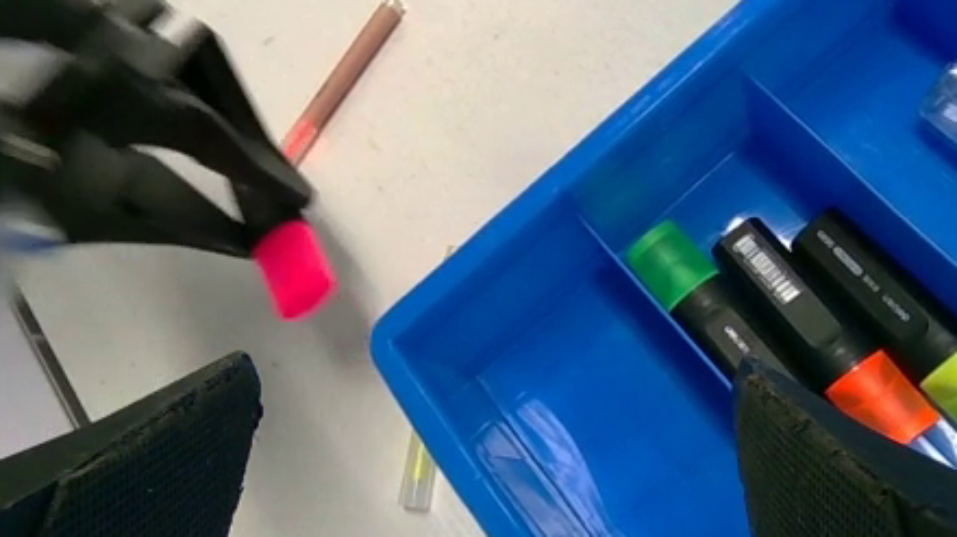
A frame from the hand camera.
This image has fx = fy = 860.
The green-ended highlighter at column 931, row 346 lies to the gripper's right.
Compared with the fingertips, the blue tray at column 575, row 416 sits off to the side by 25mm to the right.
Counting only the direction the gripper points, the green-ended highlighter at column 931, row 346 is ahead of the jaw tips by 96mm.
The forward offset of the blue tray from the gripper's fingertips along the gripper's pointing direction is 103mm.
